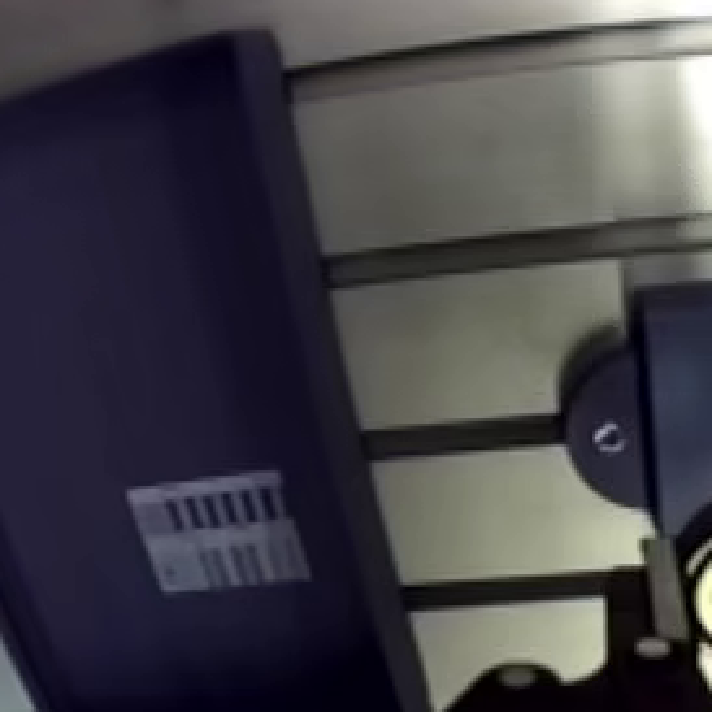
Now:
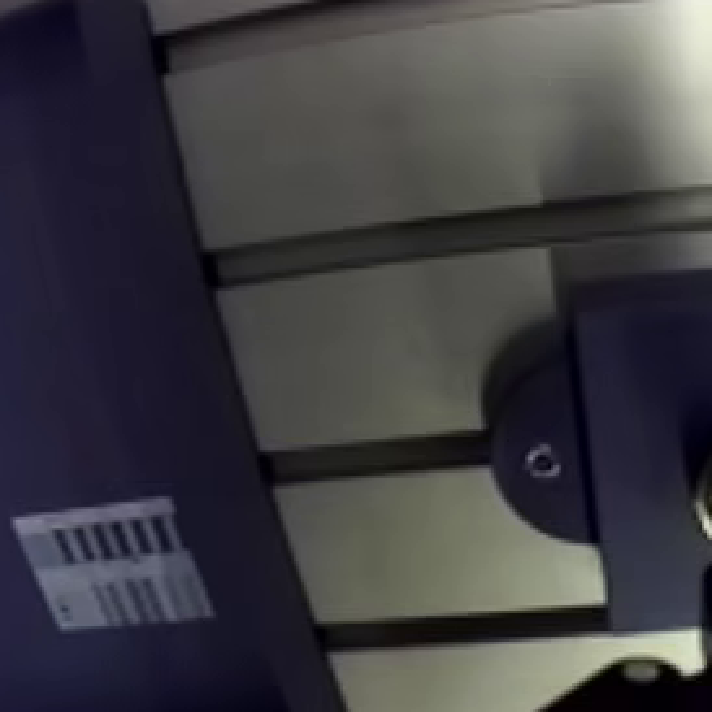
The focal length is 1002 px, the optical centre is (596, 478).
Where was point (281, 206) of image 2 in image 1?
[390, 220]
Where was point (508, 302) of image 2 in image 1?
[582, 305]
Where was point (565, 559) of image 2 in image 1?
[626, 524]
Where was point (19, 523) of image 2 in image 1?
[133, 494]
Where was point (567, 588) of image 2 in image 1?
[626, 550]
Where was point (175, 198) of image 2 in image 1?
[299, 210]
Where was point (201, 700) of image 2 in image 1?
[291, 655]
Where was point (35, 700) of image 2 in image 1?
[131, 659]
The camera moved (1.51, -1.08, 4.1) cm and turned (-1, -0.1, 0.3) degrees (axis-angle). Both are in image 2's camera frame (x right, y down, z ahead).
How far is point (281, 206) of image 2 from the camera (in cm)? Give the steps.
In image 1: (390, 220)
Lens distortion: too large to triangulate
Depth by eye ≈ 20.0 cm
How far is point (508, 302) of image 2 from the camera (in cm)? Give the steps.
In image 1: (582, 305)
Lens distortion: small
Corrected for the turn = (582, 305) rotated by (1, 0.1, -0.3) degrees = (583, 287)
Shift in x = 583 - 508 = 75 px
Pixels from centre = 583 - 596 = -13 px
Depth = (focal length * move right - pixels from centre * move ahead) / shift = (1002 * 1.51 - (-13) * 4.1) / 75 = (1513.02 - (-53.3)) / 75 = 1566.32 / 75 = 20.9 cm
